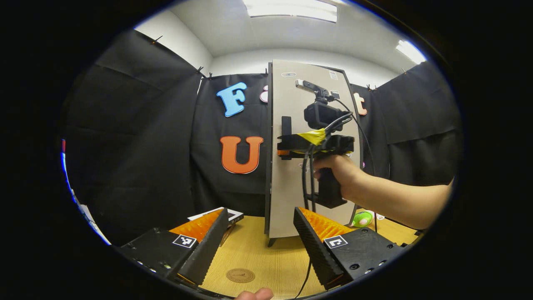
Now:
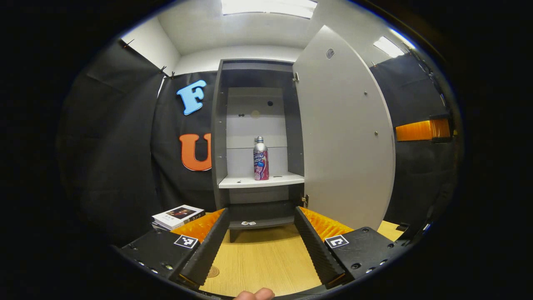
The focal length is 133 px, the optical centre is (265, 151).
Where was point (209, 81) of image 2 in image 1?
[249, 84]
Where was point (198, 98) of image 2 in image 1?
[240, 100]
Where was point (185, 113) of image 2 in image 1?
[227, 115]
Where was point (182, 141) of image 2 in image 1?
[222, 143]
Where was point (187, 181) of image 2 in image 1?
[226, 184]
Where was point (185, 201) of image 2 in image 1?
[221, 203]
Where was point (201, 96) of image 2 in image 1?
[243, 99]
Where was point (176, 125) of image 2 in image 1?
[217, 126]
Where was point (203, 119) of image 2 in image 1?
[245, 122]
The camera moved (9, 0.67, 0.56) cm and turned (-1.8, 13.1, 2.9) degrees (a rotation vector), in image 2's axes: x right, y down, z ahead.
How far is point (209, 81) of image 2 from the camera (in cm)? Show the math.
Same point in image 1: (249, 84)
Lens distortion: too large to triangulate
Depth ≈ 91.2 cm
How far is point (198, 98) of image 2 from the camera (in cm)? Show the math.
Same point in image 1: (240, 100)
Lens distortion: too large to triangulate
Depth ≈ 87.1 cm
